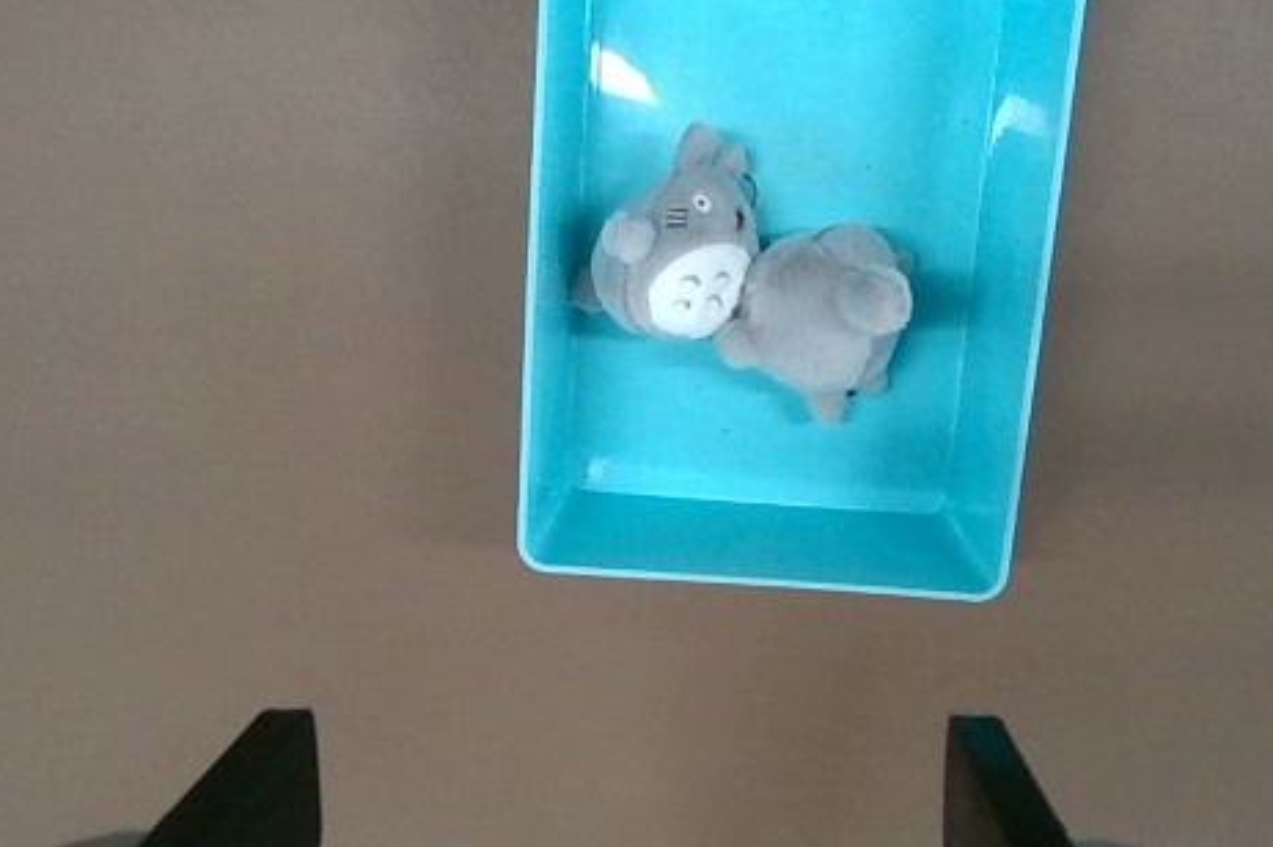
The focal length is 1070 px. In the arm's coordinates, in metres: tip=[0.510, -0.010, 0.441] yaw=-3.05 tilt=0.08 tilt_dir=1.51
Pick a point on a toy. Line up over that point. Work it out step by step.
Toy: at (820, 320)
Where the gripper would land: (690, 356)
Offset right in the picture ~ 0.066 m
Offset up in the picture ~ 0.029 m
Picture right, in the arm's axes = (cos(yaw), sin(yaw)) = (cos(-3.05), sin(-3.05)) = (-0.996, -0.091)
Picture up, in the arm's axes = (-sin(yaw), cos(yaw)) = (0.091, -0.996)
Move = offset right * picture right + offset up * picture up = 0.066 * (-0.996, -0.091) + 0.029 * (0.091, -0.996) = (-0.063, -0.035) m
Goal = tip + move = (0.510, -0.010) + (-0.063, -0.035) = (0.447, -0.045) m
Distance to move = sqrt((-0.063)**2 + (-0.035)**2) = 0.072 m
Lined up before the move (within 0.02 m)? 0.072 >= 0.02, so no
